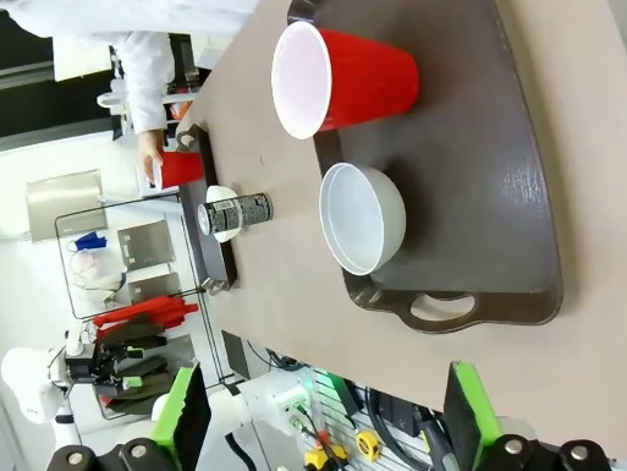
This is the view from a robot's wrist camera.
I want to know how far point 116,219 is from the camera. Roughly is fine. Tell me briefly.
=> The depth of point 116,219 is 449 cm.
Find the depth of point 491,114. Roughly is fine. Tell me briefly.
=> Relative to the camera, point 491,114 sits at a depth of 33 cm.
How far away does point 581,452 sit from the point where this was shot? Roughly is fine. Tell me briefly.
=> Point 581,452 appears at a camera distance of 9 cm.
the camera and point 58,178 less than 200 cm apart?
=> No.
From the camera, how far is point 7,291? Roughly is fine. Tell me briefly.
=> The camera sees point 7,291 at a depth of 387 cm.
